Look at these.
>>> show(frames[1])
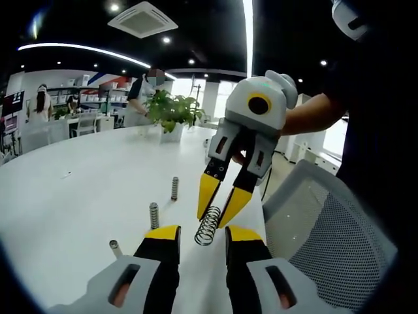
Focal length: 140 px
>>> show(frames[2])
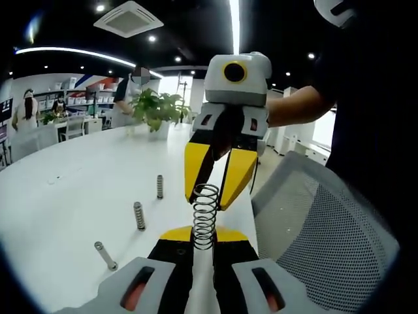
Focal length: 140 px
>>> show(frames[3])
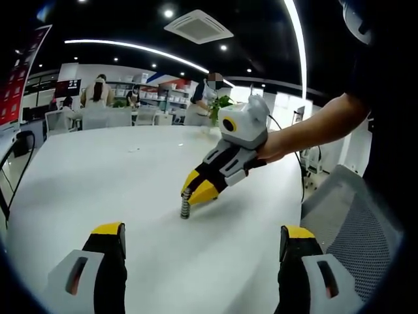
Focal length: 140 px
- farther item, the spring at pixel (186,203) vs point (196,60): point (196,60)
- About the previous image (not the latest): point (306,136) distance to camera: 3729 mm
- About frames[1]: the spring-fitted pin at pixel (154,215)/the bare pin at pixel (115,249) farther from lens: the spring-fitted pin
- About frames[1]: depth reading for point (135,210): 249 mm
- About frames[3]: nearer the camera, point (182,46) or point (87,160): point (87,160)
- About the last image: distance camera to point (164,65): 4176 mm
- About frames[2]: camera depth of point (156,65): 4016 mm
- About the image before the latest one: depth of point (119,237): 172 mm
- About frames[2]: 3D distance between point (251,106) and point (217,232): 145 mm
